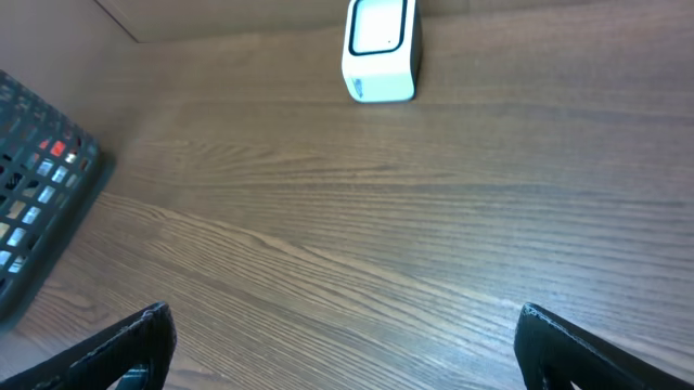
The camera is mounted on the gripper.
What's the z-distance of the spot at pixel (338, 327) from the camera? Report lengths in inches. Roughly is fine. 14 inches
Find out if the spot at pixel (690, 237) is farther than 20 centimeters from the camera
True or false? true
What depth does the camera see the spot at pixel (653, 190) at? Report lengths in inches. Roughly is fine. 12 inches
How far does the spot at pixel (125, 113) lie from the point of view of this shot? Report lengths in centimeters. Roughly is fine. 73 centimeters
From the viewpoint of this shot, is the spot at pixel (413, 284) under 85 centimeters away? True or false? true
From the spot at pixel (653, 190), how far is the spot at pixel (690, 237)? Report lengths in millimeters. 47 millimeters
